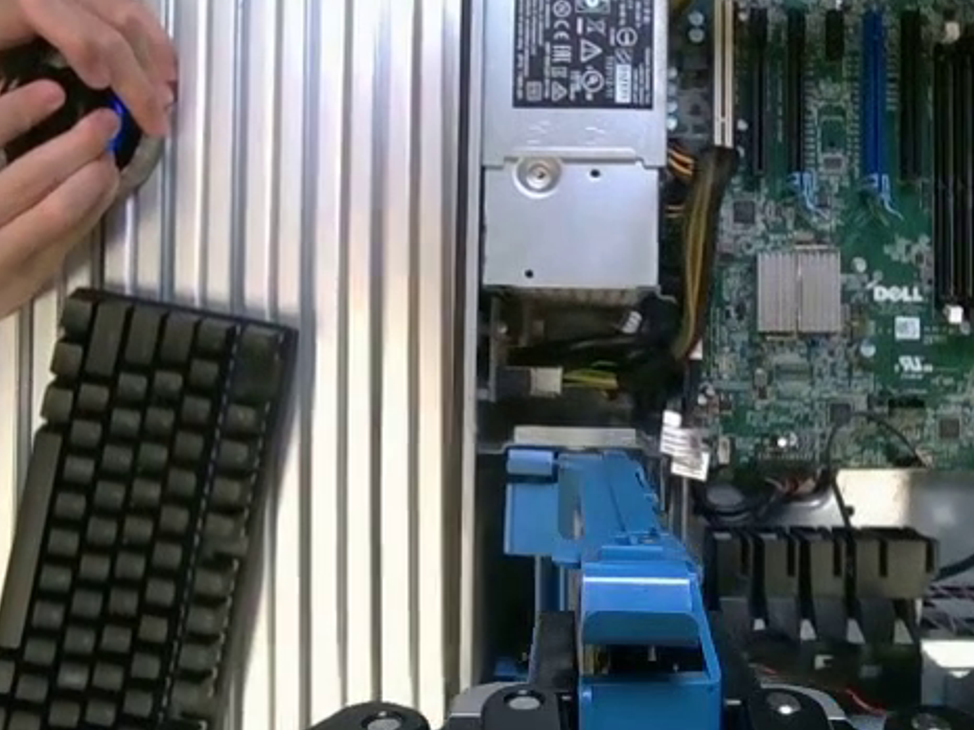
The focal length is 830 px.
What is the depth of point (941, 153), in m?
0.43
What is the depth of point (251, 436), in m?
0.42
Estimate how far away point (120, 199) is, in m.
0.46
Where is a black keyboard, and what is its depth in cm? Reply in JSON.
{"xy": [153, 457], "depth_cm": 41.9}
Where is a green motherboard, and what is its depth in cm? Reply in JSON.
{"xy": [910, 283], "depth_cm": 42.9}
